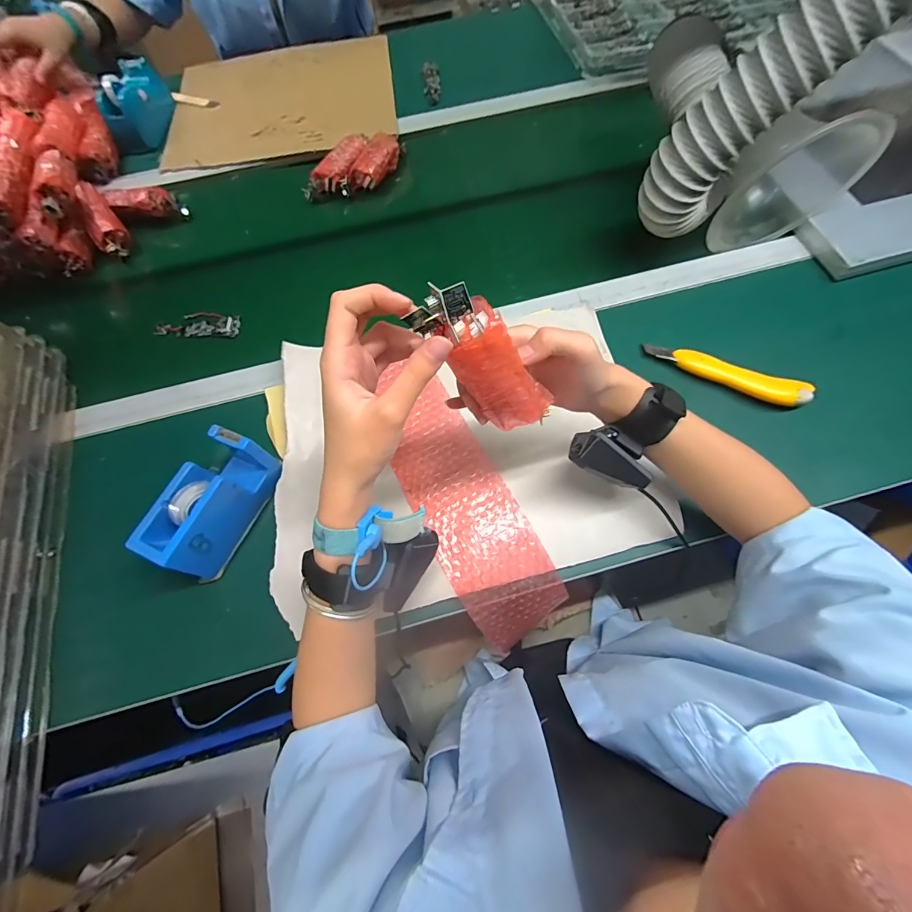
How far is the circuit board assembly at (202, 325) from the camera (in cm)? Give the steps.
Edge pixels: (156, 326), (240, 326)
Physical size across the line of sight ≈ 11.1 cm
Size in pixels = 240 - 156 = 84 px
Focal length ≈ 410 px
Depth = focal length * physical size / size in pixels = 410 * 11.1 / 84 = 54.2 cm
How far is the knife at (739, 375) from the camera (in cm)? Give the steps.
Edge pixels: (642, 350), (813, 399)
Physical size across the line of sight ≈ 19.5 cm
Size in pixels = sqrt((813 - 642)^2 + (399 - 350)^2) = 178 px
Depth = focal length * physical size / size in pixels = 410 * 19.5 / 178 = 44.9 cm
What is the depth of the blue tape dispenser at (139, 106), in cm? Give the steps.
Edge pixels: (135, 57), (135, 153)
Physical size across the line of sight ≈ 15.9 cm
Size in pixels = 153 - 57 = 96 px
Depth = focal length * physical size / size in pixels = 410 * 15.9 / 96 = 67.9 cm
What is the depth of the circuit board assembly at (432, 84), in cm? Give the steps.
Edge pixels: (428, 61), (434, 106)
Physical size across the line of sight ≈ 8.0 cm
Size in pixels = sqrt((434 - 428)^2 + (106 - 61)^2) = 45 px
Depth = focal length * physical size / size in pixels = 410 * 8.0 / 45 = 72.9 cm
